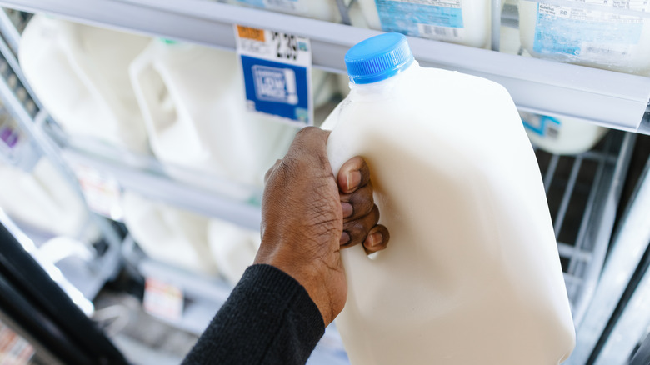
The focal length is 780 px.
The blue bottle cap lies at roughly 50.2 centimeters from the camera.
The range from the camera to the knit sweater cuff is 52.4 centimeters.
The camera sees the surface at (557,52) at a depth of 54.8 centimeters.
Relative to the camera, the surface at (460,203) sits at a depth of 51.5 centimeters.
